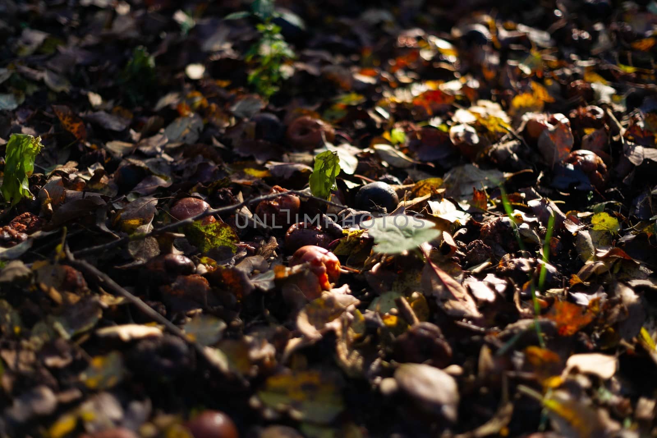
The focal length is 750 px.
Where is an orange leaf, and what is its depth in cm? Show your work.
Location: (569, 318)
Edges: (548, 313), (590, 322)
Size in the image = sqrt((590 - 548)^2 + (322 - 313)^2) = 43 px
Real size ≈ 3.5 cm
Distance from the camera = focal length * real size / size in the image = 750 * 3.5 / 43 = 61.0 cm
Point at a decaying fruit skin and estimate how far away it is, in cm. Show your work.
Location: (423, 346)
Edges: (396, 341), (451, 351)
Size in the image = sqrt((451 - 396)^2 + (351 - 341)^2) = 56 px
Real size ≈ 4.4 cm
Distance from the camera = focal length * real size / size in the image = 750 * 4.4 / 56 = 58.9 cm
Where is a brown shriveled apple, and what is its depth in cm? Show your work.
Location: (318, 264)
Edges: (297, 249), (338, 278)
Size in the image = sqrt((338 - 297)^2 + (278 - 249)^2) = 50 px
Real size ≈ 4.5 cm
Distance from the camera = focal length * real size / size in the image = 750 * 4.5 / 50 = 67.5 cm
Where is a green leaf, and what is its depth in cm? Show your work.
Location: (400, 233)
Edges: (370, 236), (442, 231)
Size in the image = sqrt((442 - 370)^2 + (236 - 231)^2) = 72 px
Real size ≈ 6.0 cm
Distance from the camera = focal length * real size / size in the image = 750 * 6.0 / 72 = 62.5 cm
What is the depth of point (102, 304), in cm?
59.3
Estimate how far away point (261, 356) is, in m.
0.571
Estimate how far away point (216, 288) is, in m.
0.639
